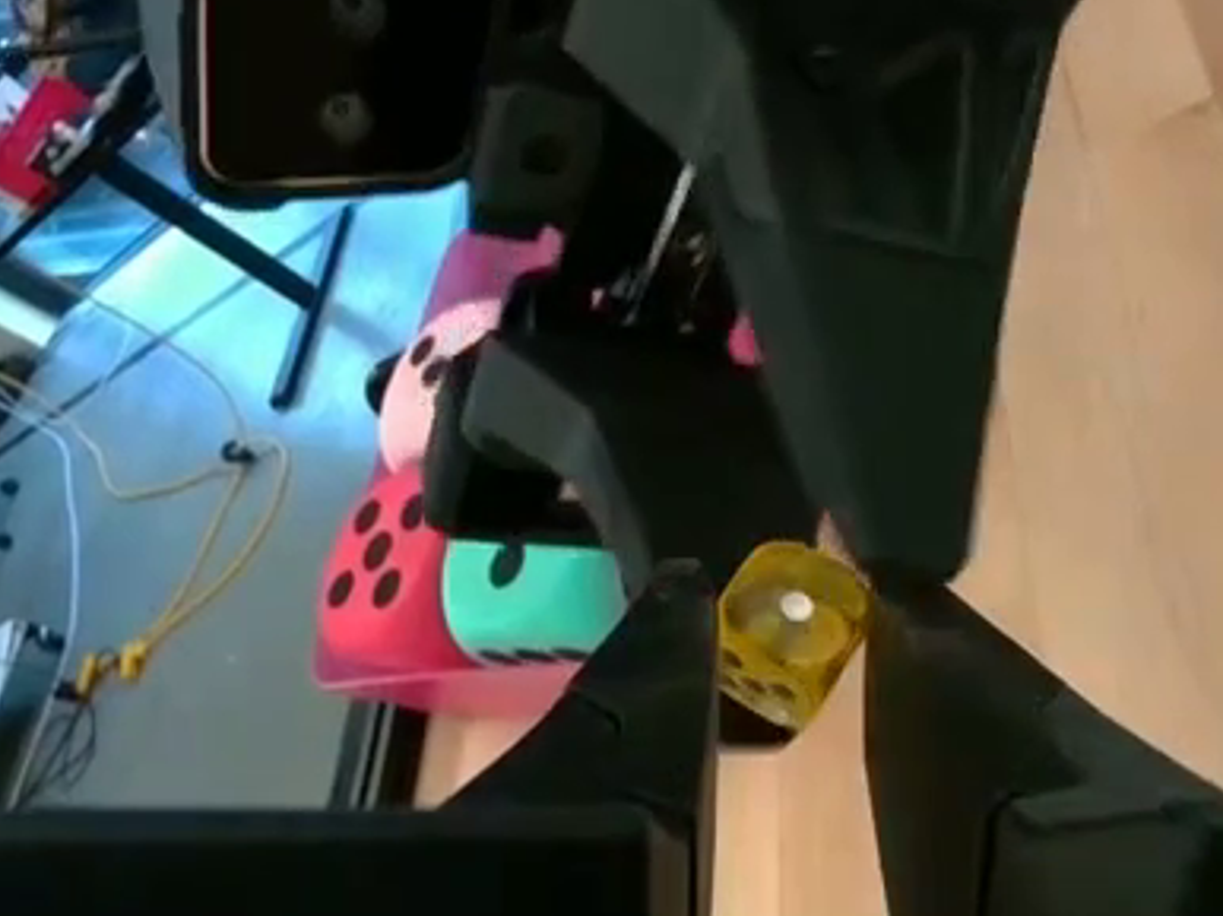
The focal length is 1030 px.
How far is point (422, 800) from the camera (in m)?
0.469
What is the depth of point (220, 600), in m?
2.526
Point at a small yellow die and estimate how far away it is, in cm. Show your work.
Location: (787, 635)
Opposite edges: (741, 701), (830, 554)
Apparent size = sqrt((830 - 741)**2 + (701 - 554)**2) = 172 px
Real size ~ 1.9 cm
Distance = focal length * real size / apparent size = 1030 * 1.9 / 172 = 11.4 cm
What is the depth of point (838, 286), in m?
0.124
